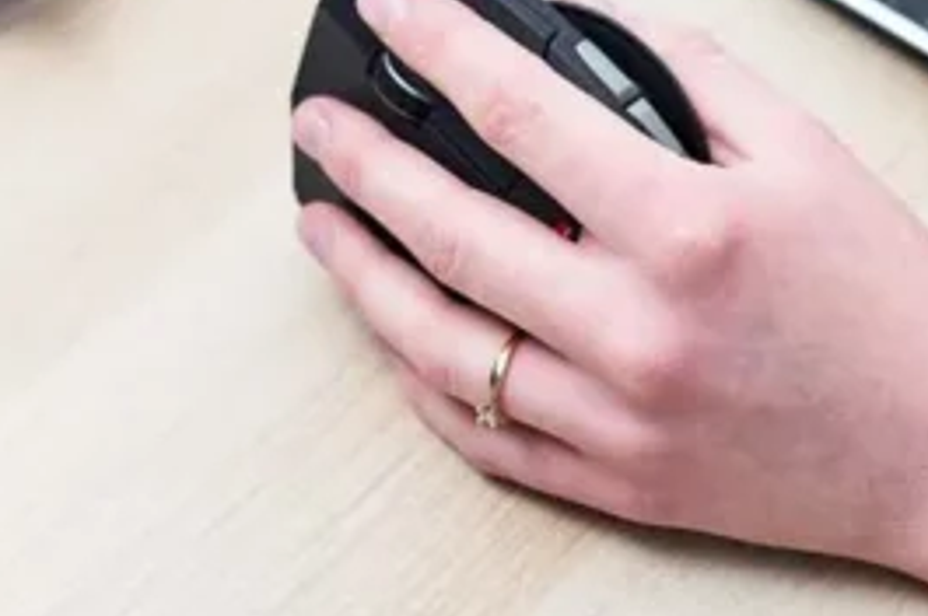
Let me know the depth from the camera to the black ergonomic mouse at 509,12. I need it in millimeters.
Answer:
About 1126 mm
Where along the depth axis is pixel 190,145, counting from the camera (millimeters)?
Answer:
About 1178 mm
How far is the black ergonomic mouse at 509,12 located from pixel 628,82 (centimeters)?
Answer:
About 3.3 cm
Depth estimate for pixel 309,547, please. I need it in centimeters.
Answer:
About 110.7 cm
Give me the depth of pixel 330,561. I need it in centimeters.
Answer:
About 110.5 cm
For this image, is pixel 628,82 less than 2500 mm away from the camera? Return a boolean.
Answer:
True
